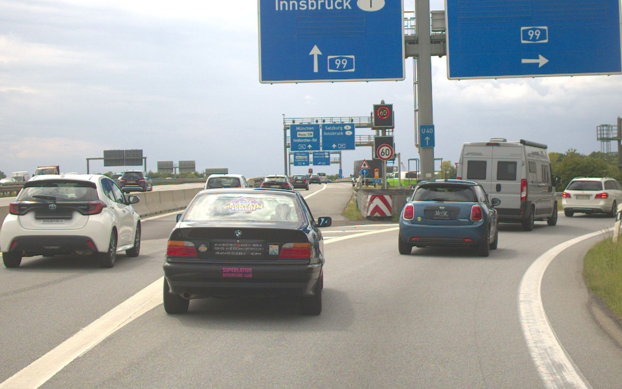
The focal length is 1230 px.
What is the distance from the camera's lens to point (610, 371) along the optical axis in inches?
376

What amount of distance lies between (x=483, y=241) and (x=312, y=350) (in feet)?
40.8

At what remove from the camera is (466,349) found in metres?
11.0

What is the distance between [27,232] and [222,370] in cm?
931

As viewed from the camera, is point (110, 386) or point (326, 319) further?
point (326, 319)

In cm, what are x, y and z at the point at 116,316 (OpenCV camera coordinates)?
(-206, 128, 1306)

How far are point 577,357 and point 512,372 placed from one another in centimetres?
93

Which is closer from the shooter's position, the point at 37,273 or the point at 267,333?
the point at 267,333

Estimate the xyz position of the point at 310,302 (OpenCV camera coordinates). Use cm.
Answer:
(-1, 109, 1243)

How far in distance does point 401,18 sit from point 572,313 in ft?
118

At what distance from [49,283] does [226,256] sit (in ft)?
19.6

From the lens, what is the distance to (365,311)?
13.7m

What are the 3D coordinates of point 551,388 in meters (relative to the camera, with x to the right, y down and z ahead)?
(1.72, 1.37, 8.78)

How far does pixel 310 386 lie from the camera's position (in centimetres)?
884

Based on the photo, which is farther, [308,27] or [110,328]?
[308,27]

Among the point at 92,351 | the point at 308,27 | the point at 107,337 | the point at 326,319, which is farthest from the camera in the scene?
the point at 308,27

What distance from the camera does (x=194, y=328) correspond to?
1212 centimetres

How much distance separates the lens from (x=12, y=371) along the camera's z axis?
9.50 meters

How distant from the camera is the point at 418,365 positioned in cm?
989

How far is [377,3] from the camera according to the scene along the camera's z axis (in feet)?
159

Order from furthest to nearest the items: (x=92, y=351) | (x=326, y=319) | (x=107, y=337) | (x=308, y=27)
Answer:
(x=308, y=27)
(x=326, y=319)
(x=107, y=337)
(x=92, y=351)

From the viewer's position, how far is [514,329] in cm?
1220

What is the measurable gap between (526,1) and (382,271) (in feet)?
103
